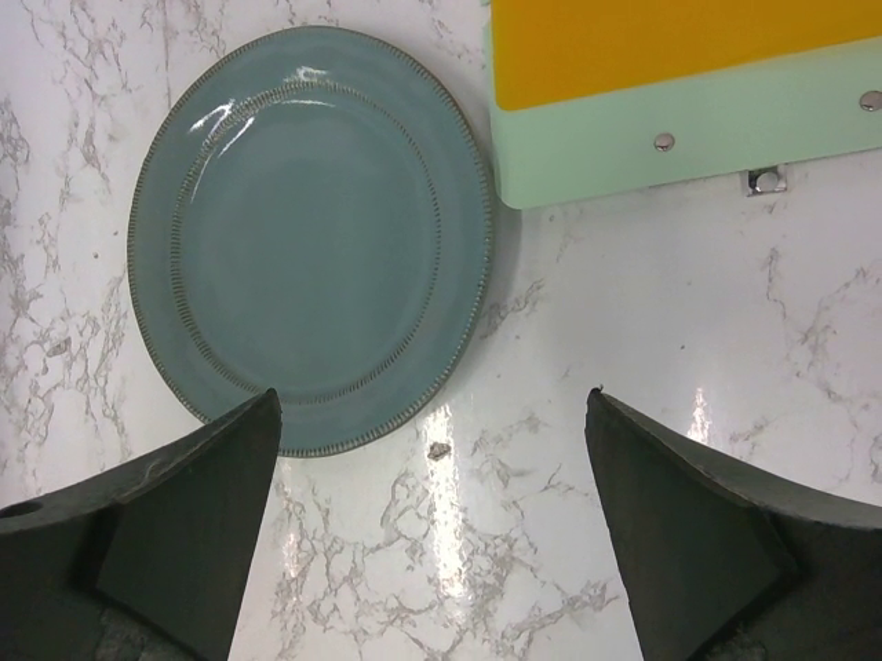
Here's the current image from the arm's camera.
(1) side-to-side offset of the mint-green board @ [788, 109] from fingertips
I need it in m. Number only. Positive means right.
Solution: 0.140
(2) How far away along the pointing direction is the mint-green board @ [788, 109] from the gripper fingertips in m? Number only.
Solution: 0.120
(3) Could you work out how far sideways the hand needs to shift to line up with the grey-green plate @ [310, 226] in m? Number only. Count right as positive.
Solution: -0.065
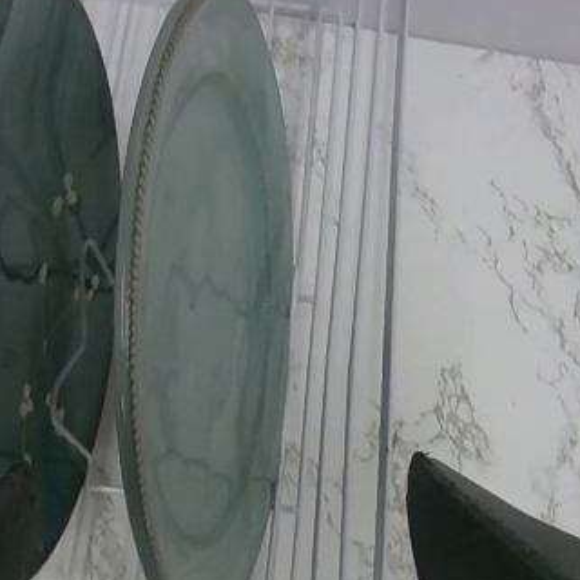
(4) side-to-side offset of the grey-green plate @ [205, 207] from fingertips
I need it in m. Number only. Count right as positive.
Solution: -0.005
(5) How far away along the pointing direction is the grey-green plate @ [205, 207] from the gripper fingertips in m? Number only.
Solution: 0.108
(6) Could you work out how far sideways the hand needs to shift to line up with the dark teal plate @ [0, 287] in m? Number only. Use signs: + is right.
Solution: -0.069
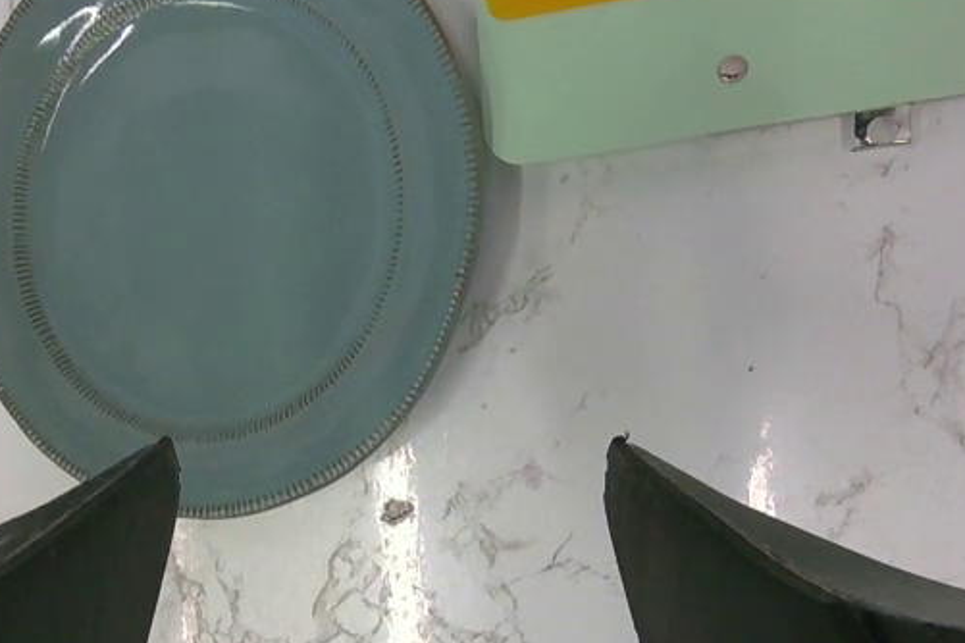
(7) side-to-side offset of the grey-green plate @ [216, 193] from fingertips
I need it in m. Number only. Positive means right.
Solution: -0.064
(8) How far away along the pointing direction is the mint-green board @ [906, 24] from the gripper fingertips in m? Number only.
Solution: 0.116
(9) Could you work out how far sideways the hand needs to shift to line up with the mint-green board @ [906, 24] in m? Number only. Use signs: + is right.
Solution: 0.139
